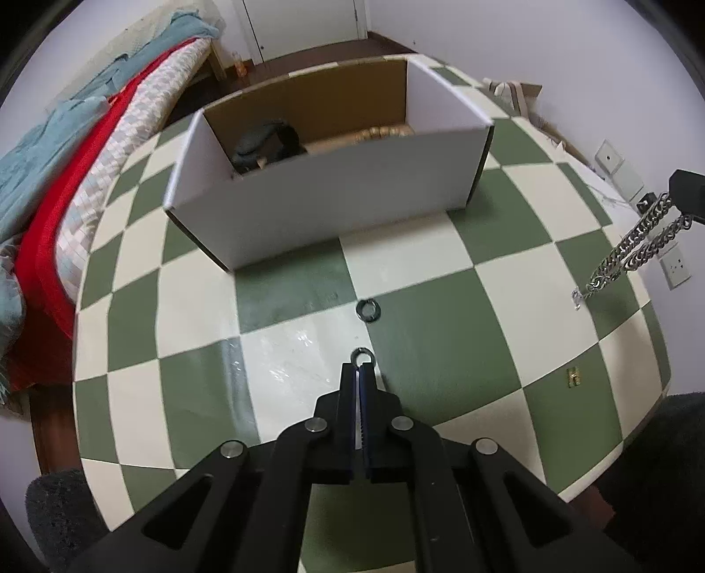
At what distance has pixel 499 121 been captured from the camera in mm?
214

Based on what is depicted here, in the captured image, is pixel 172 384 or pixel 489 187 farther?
pixel 489 187

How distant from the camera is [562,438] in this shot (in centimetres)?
11.2

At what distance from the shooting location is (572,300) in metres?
0.14

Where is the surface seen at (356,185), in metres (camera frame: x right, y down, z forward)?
(0.001, -0.060, 0.134)

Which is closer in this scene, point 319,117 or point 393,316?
point 393,316

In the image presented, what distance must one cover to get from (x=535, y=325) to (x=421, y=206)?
0.10m

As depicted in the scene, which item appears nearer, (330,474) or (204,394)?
(330,474)

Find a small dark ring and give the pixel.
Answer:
[361, 355]

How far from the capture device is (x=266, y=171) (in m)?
0.11

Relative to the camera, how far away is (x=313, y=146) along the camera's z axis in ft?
0.69

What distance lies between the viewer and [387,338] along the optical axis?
0.15 metres

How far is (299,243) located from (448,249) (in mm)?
95

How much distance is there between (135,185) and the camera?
0.24m

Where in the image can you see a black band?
[269,143]

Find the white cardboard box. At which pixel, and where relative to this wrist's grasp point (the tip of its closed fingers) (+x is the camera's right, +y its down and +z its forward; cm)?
(335, 212), offset (-1.1, -8.5, 1.9)

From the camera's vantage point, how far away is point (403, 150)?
0.12 metres

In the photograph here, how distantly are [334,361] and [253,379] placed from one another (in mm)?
50

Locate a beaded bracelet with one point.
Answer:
(383, 131)

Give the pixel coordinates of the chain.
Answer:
(634, 251)

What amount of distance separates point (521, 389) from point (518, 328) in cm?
3.6

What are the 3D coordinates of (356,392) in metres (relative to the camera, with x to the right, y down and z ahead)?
(0.001, 0.036, 0.102)
